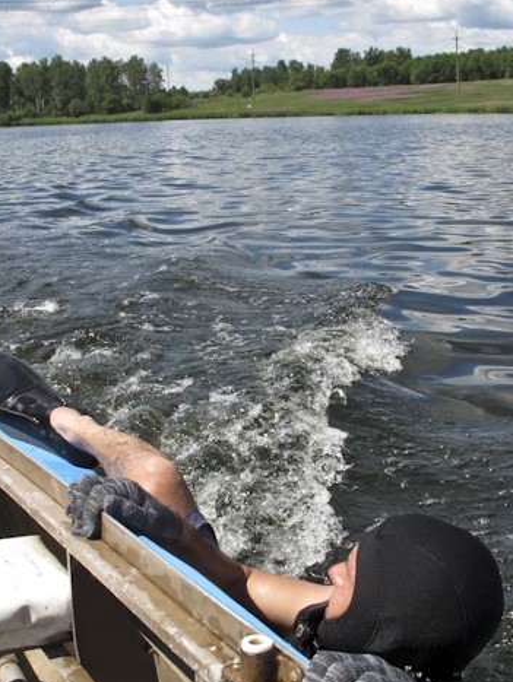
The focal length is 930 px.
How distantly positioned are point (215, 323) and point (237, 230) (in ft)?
20.3

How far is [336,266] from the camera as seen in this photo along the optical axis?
38.8ft

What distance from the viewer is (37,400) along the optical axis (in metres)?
4.76

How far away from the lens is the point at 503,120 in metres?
58.0

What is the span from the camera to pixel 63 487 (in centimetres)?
303

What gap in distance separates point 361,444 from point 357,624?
3.31 metres

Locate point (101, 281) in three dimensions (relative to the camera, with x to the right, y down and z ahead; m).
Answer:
(-1.85, -0.71, 11.18)

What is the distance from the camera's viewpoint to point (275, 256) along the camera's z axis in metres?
12.7

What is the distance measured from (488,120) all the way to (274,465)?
5743 centimetres

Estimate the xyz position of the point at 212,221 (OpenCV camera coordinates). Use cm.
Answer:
(-77, -209, 1636)

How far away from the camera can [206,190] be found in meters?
22.2

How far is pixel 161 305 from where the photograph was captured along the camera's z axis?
9.80 metres

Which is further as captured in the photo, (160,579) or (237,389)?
(237,389)

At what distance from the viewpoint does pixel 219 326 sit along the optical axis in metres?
9.01

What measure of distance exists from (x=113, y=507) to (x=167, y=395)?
431 cm

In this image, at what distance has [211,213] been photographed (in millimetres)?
17490

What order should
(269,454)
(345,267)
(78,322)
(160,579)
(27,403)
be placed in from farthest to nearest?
(345,267) → (78,322) → (269,454) → (27,403) → (160,579)

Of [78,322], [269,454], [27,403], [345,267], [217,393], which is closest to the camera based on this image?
[27,403]

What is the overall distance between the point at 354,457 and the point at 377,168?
71.4 ft

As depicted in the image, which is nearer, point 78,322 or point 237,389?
point 237,389

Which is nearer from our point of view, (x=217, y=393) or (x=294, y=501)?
(x=294, y=501)

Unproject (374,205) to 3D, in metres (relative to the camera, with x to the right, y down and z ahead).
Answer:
(2.29, -2.63, 18.14)

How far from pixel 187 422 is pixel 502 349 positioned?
3.07 meters
